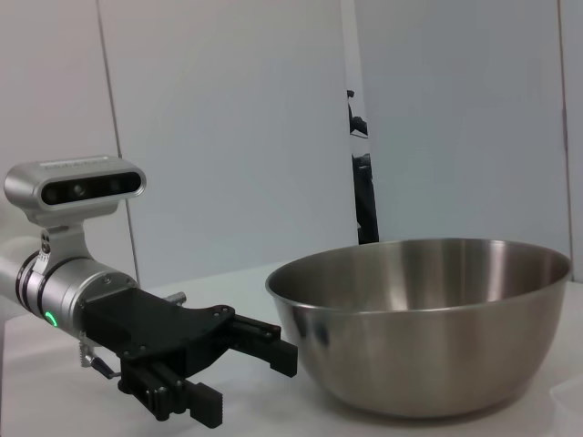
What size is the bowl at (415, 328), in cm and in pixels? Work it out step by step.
Actual size ≈ 18.9 cm
Opposite edges: (287, 334), (557, 323)
Apparent size = √((557 − 287)² + (334 − 323)²) = 270 px
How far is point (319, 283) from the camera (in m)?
0.523
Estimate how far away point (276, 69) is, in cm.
93.1
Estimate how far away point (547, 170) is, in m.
0.675
